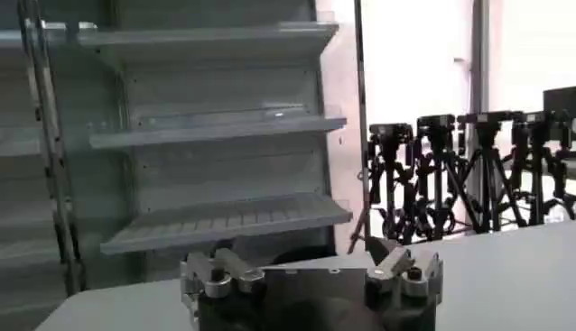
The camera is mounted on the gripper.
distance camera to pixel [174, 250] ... 1.36 m
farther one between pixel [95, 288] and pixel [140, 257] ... Pixel [140, 257]
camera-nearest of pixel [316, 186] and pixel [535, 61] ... Pixel [316, 186]
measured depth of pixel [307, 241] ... 1.47 m
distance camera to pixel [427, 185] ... 1.33 m
